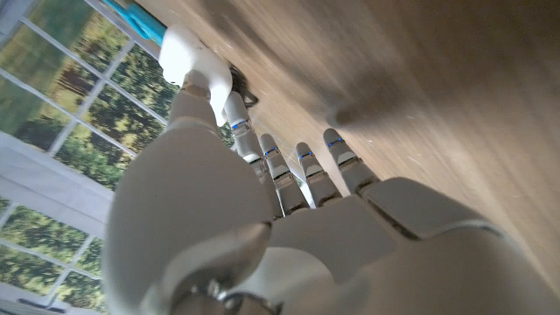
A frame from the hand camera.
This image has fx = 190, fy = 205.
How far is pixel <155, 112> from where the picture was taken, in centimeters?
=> 59.8 centimetres.
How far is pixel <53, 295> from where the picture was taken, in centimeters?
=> 61.6 centimetres.
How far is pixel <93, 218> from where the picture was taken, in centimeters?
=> 60.5 centimetres.
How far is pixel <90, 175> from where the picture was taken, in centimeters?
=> 58.1 centimetres.
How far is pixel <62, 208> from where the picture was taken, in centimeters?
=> 57.7 centimetres.
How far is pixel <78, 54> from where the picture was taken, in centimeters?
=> 52.4 centimetres.
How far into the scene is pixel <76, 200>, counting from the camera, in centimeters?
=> 58.4 centimetres.
